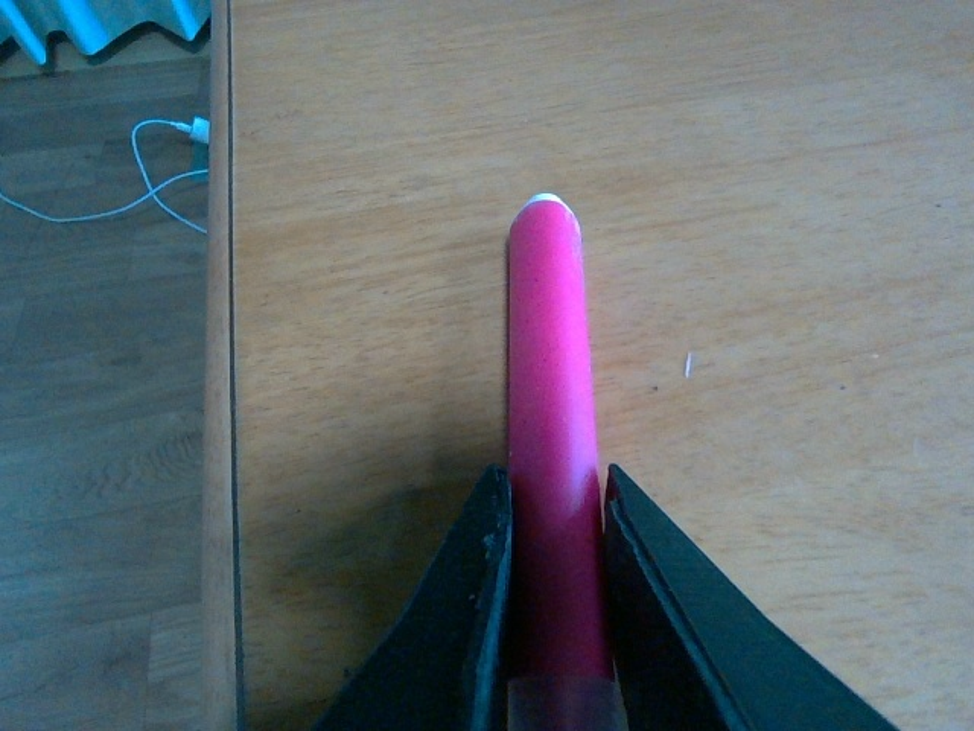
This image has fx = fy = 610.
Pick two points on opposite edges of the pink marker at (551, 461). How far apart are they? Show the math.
Actual span ~ 1.5 cm
Opposite edges: (509, 461), (597, 461)
Span in the image = 597 - 509 = 88 px
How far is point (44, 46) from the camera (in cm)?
104.7
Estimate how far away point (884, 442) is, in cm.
11.8
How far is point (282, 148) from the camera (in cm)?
17.0
